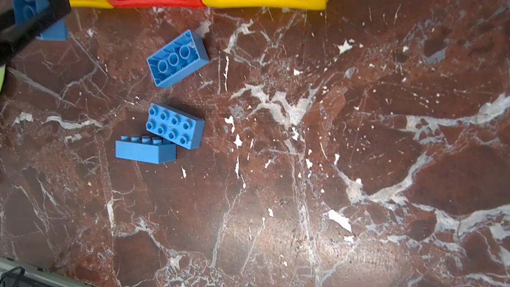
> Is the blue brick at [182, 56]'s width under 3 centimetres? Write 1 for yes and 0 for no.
0
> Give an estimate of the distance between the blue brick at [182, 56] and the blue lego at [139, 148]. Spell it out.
eleven centimetres
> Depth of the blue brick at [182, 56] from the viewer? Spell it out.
twenty-nine centimetres
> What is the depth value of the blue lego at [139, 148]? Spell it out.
thirty-one centimetres
